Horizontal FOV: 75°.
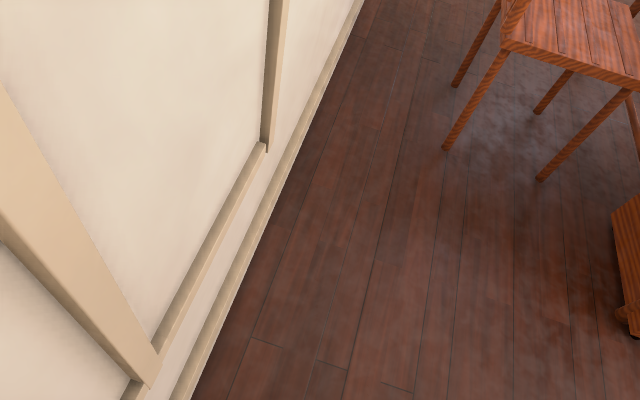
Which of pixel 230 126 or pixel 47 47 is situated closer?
pixel 47 47

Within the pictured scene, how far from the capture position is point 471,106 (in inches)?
56.42

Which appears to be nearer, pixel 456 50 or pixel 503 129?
pixel 503 129

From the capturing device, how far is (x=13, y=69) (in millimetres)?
204

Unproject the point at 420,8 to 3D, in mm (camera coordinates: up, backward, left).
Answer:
(997, -2183, -523)

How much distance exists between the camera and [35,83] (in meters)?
0.220

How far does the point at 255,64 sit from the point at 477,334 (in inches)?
39.69

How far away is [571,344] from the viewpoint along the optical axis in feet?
4.091

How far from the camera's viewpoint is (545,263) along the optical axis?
139.8cm

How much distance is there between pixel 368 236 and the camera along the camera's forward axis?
1.341 meters

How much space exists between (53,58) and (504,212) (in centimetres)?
150.4

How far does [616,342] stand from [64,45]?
1565 mm

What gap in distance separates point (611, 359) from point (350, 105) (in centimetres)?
120.8

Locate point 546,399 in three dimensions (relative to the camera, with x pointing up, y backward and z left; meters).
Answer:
(-0.543, -1.142, -0.617)

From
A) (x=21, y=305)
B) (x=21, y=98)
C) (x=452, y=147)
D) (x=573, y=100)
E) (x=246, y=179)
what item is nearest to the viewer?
(x=21, y=98)

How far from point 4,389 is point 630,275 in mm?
1593

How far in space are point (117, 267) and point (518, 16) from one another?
1.217 meters

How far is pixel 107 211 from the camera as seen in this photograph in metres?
0.335

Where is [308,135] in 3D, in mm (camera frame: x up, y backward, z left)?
(238, -1545, 42)

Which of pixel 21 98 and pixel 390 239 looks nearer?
pixel 21 98

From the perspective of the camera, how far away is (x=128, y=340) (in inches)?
16.47

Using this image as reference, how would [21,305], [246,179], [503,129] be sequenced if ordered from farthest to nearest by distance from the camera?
[503,129], [246,179], [21,305]

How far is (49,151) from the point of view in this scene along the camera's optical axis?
0.247 metres
